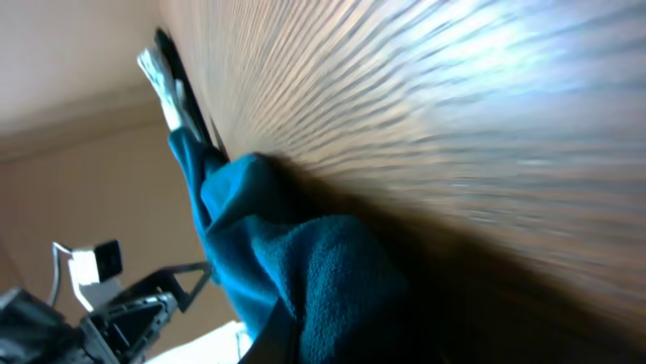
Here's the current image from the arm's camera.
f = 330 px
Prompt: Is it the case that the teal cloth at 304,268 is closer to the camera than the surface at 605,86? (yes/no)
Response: no

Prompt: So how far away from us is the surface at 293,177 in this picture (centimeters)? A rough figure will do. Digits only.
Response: 17

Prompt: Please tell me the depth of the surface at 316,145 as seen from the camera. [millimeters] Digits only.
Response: 117

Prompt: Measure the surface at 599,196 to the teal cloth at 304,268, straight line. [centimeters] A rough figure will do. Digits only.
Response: 6

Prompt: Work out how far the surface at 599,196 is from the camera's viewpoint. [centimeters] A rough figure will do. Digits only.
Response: 4

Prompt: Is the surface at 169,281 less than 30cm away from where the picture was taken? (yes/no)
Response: no

